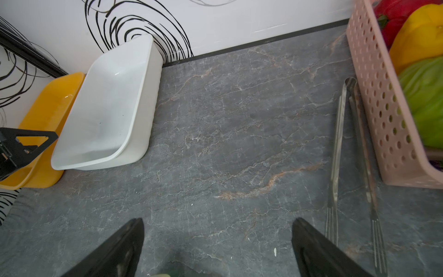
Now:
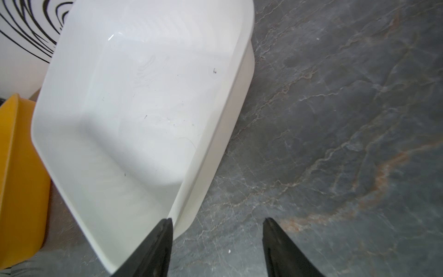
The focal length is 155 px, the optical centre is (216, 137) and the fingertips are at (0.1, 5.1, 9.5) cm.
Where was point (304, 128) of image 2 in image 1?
[248, 149]
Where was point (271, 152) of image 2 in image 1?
[230, 157]
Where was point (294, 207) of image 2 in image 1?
[232, 187]
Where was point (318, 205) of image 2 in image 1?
[242, 188]
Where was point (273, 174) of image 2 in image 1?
[227, 168]
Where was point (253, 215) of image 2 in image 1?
[210, 187]
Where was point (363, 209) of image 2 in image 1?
[260, 194]
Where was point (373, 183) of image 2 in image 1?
[268, 182]
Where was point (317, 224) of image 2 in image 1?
[239, 197]
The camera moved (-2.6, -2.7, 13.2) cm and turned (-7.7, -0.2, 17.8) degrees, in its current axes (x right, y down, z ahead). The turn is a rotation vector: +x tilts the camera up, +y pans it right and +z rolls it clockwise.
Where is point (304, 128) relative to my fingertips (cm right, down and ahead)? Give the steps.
Match in image 1: (248, 149)
Lens distortion: small
Corrected for the turn = (248, 149) rotated by (7.7, 0.2, -17.8) degrees = (248, 118)
Disparity in x = 248 - 304 = -56 px
Pixels from centre = 248 - 216 = 32 px
Depth = (focal length × move right - pixels from centre × move ahead) / disparity = (155 × (-2.6) - 32 × 13.2) / (-56) = (-403 - 422.4) / (-56) = -825.4 / (-56) = 14.7 cm
Right of the camera = (x - centre x) × depth / focal length = (304 - 216) × 14.7 / 155 = 8.3 cm
Down from the camera = (y - centre y) × depth / focal length = (128 - 137) × 14.7 / 155 = -0.9 cm
From the fingertips = (right, down, depth) - fingertips = (8.3, -0.9, 14.7) - (0.1, 5.1, 9.5) = (8.2, -6.0, 5.2) cm
Between the fingers? no
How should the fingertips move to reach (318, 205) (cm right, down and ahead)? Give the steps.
Match in image 1: (242, 188)
Lens distortion: small
Corrected for the turn = (242, 188) rotated by (7.7, 0.2, -17.8) degrees = (253, 156)
Disparity in x = 253 - 318 = -65 px
Pixels from centre = 253 - 216 = 37 px
Depth = (focal length × move right - pixels from centre × move ahead) / disparity = (155 × (-2.6) - 37 × 13.2) / (-65) = (-403 - 488.4) / (-65) = -891.4 / (-65) = 13.7 cm
Right of the camera ≈ 9.0 cm
Down from the camera ≈ 5.6 cm
From the fingertips = (right, down, depth) - fingertips = (9.0, 5.6, 13.7) - (0.1, 5.1, 9.5) = (8.9, 0.5, 4.2) cm
Between the fingers? no
